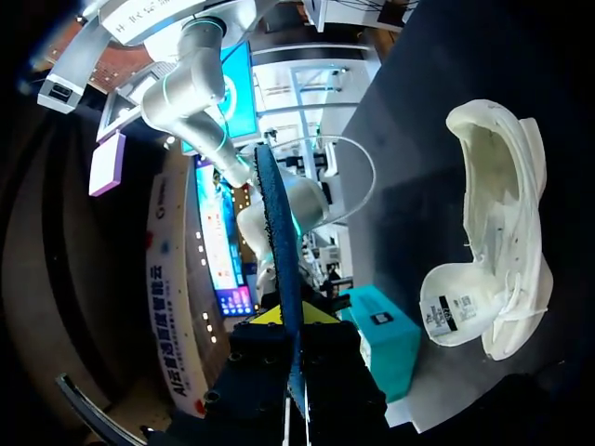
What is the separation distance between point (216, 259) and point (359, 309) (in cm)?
608.9

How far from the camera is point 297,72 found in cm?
197.2

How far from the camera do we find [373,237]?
660 mm

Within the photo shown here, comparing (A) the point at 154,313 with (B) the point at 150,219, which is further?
(B) the point at 150,219

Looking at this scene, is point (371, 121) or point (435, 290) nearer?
point (435, 290)

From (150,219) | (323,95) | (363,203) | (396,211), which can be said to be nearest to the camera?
(396,211)

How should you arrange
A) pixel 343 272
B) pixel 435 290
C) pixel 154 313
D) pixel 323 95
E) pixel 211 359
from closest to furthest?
pixel 435 290, pixel 343 272, pixel 323 95, pixel 154 313, pixel 211 359

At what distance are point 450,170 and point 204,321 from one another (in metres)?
6.509

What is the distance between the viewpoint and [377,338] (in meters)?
0.378

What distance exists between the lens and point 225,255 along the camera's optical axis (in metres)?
5.927

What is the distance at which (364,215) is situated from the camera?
71.9 centimetres

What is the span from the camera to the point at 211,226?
228.37 inches

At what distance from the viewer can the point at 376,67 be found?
122.6cm

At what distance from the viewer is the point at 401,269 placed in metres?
0.474

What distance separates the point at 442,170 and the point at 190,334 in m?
5.594

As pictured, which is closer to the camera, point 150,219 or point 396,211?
point 396,211

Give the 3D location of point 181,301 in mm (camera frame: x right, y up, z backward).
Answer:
(-2934, -1899, -4187)

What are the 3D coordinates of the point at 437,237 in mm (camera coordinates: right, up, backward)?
(271, -19, -306)

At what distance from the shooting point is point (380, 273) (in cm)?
62.1

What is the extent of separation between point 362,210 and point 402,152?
0.372 metres

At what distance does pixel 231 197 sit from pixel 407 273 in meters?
5.898

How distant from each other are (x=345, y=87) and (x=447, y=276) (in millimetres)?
2958

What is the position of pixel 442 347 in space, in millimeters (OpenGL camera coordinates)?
(304, -251, -266)
